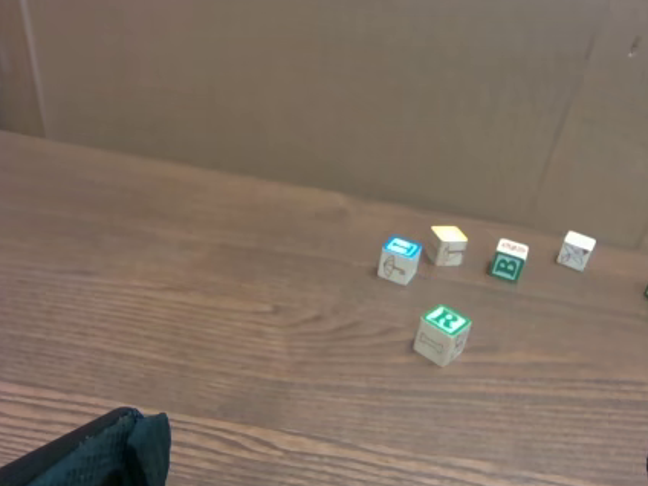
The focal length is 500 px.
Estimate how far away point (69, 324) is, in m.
0.341
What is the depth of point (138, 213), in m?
0.489
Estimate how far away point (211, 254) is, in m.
0.449
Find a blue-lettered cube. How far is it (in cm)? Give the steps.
Pixel: (399, 251)
Opposite edges: (393, 282), (405, 239)
Apparent size = sqrt((405 - 393)^2 + (282 - 239)^2) = 45 px
Actual size ≈ 4.1 cm
Distance = focal length * actual size / apparent size = 500 * 4.1 / 45 = 45.6 cm
